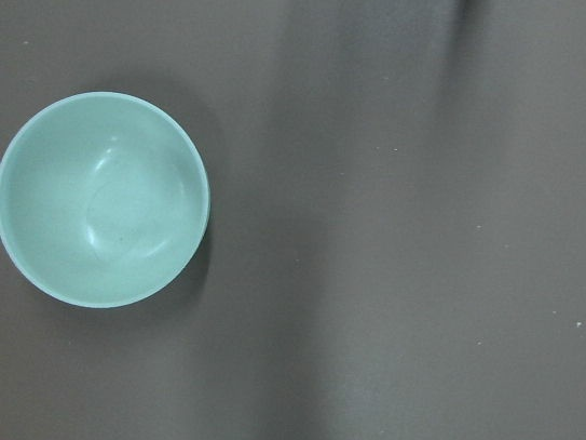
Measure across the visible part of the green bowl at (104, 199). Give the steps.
Actual span ≈ 13.6 cm
Edges: (105, 92), (105, 308)
Apparent span = 308 - 92 = 216 px
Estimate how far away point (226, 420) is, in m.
0.361
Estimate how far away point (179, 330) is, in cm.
36.3
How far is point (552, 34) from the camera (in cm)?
36.6
